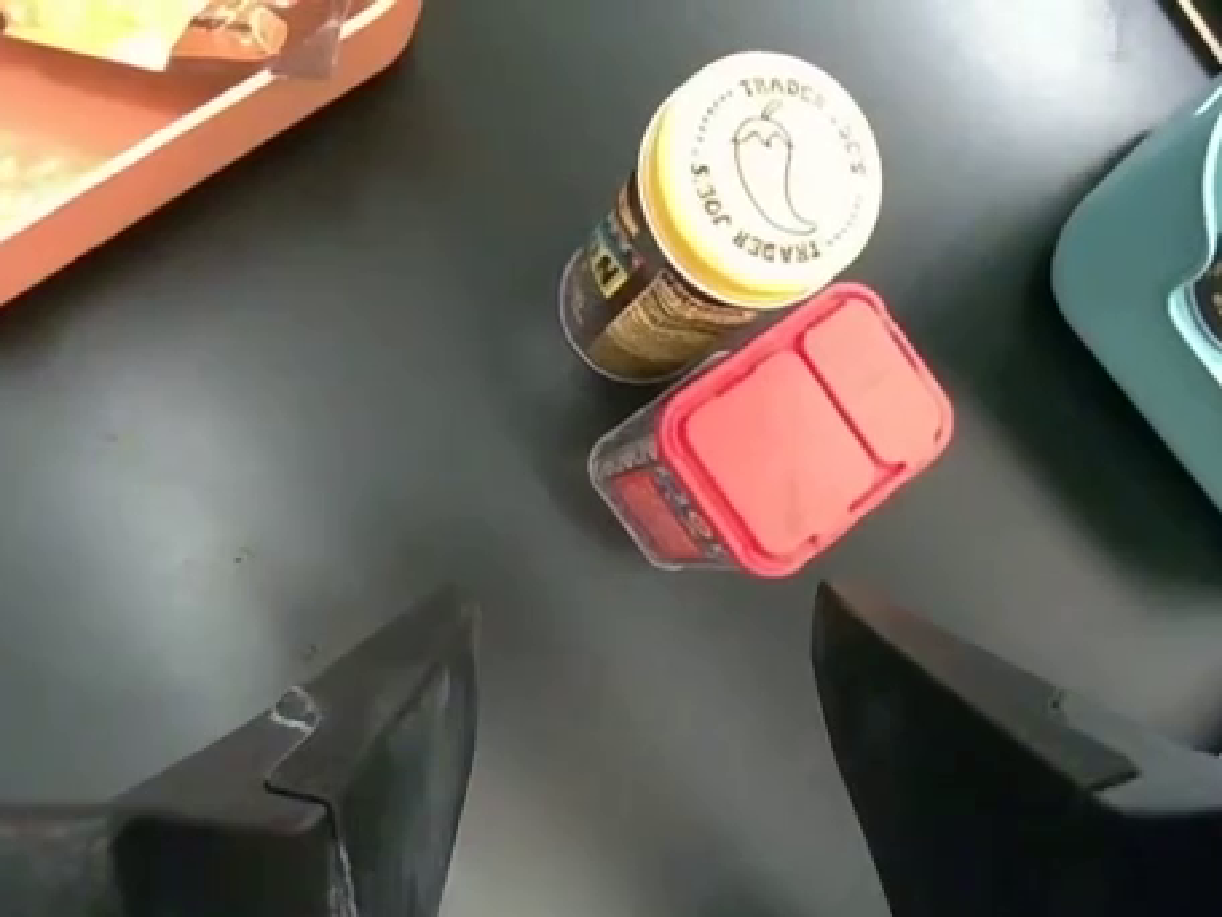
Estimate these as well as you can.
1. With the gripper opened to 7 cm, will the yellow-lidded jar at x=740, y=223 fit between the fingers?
Yep.
